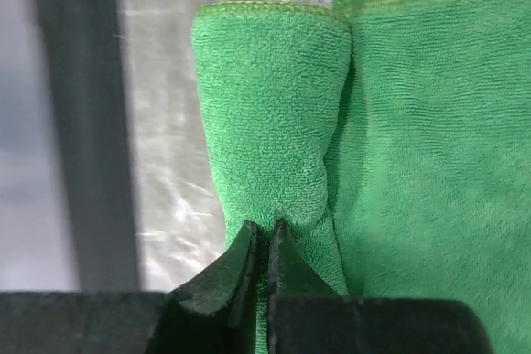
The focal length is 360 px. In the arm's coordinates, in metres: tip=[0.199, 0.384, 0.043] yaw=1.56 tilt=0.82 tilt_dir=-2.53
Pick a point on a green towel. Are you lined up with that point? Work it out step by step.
Green towel: pixel (392, 122)
Where the gripper would land, going straight down: (296, 213)
Gap right in the picture ≈ 0.043 m
Gap up in the picture ≈ 0.044 m
Picture right, in the arm's axes = (cos(yaw), sin(yaw)) = (cos(1.56), sin(1.56)) = (0.011, 1.000)
Picture up, in the arm's axes = (-sin(yaw), cos(yaw)) = (-1.000, 0.011)
Move = gap right × picture right + gap up × picture up = 0.043 × (0.011, 1.000) + 0.044 × (-1.000, 0.011) = (-0.044, 0.043) m
Goal = tip + move = (0.199, 0.384) + (-0.044, 0.043) = (0.155, 0.427) m
Distance to move = √((-0.044)² + 0.043²) = 0.062 m
Lined up (within 0.02 m)? 0.062 ≥ 0.02, so no
